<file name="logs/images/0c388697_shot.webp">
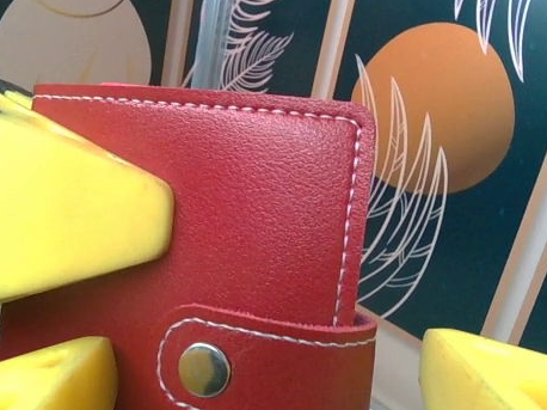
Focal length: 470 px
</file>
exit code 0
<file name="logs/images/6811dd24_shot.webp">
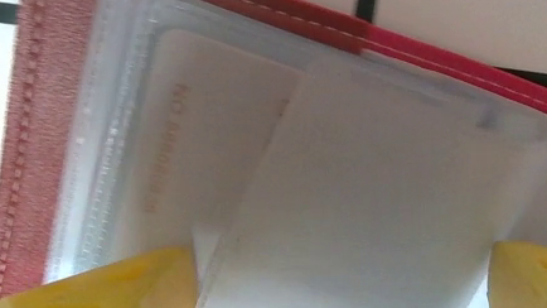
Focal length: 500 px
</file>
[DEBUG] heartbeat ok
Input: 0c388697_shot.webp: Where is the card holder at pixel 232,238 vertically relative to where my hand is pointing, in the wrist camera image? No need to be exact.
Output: Offset is 2 cm up.
